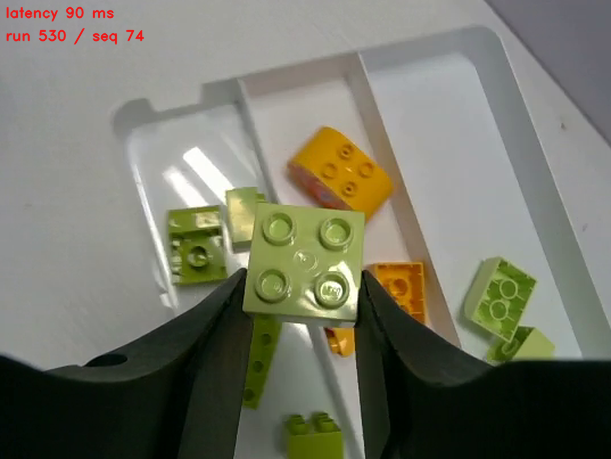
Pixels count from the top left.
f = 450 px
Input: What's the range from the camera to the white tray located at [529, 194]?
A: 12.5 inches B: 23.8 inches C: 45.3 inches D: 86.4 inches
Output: A
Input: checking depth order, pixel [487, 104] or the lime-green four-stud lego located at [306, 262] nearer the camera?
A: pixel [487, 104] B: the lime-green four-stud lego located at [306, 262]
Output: B
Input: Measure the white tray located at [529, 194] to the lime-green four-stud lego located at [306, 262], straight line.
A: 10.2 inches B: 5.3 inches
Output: A
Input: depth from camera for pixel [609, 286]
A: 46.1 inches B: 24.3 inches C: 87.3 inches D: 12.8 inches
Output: D
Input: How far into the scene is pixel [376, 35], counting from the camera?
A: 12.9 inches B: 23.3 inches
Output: A
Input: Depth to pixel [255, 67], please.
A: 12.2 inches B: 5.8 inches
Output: A
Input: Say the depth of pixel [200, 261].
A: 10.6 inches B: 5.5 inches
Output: A
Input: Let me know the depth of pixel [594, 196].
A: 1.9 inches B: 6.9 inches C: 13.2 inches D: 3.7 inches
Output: C
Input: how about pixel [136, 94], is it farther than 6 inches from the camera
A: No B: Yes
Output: B
